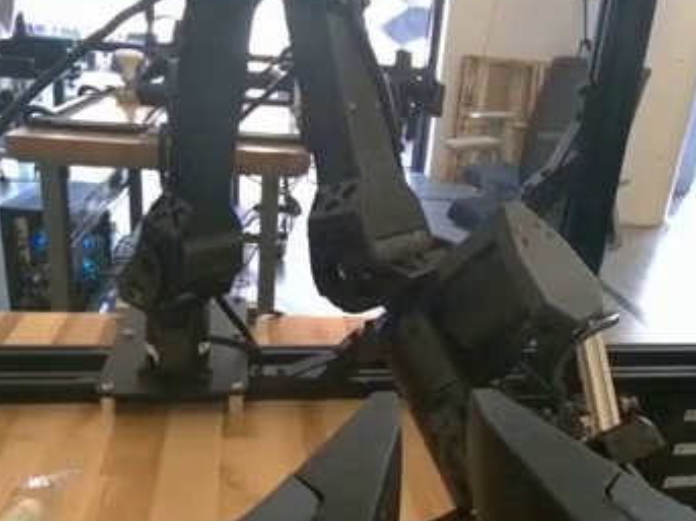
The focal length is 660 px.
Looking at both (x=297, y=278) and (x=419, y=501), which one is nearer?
(x=419, y=501)

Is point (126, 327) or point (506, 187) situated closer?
point (126, 327)

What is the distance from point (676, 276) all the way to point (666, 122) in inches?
47.57

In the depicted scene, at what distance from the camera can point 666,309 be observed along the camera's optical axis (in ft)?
10.48

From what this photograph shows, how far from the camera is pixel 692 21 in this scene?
409.7cm

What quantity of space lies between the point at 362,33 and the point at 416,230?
0.415 ft

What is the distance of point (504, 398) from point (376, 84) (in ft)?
1.15

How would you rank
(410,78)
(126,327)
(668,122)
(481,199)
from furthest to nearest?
(668,122) > (481,199) > (410,78) > (126,327)

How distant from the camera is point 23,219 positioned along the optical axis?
2.29 meters

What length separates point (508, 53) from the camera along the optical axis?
439.1 cm

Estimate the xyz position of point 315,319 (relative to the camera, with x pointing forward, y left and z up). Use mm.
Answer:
(758, 36, -68)

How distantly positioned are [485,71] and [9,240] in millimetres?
3221

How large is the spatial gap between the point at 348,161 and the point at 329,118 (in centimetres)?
2.9

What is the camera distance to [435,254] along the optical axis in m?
0.42

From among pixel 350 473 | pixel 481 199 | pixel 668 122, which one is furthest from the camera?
pixel 668 122

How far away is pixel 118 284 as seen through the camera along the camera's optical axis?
22.46 inches

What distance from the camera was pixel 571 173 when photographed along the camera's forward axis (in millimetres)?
570

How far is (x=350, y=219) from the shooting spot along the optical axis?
395 millimetres

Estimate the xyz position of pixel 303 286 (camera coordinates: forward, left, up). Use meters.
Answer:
(2.879, 0.191, -0.117)

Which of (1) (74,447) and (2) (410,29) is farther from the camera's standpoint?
(2) (410,29)

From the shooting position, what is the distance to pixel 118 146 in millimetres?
1732

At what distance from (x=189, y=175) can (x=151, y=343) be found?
0.538 feet

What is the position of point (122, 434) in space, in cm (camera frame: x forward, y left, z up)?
(53.6, 18.3, -14.2)
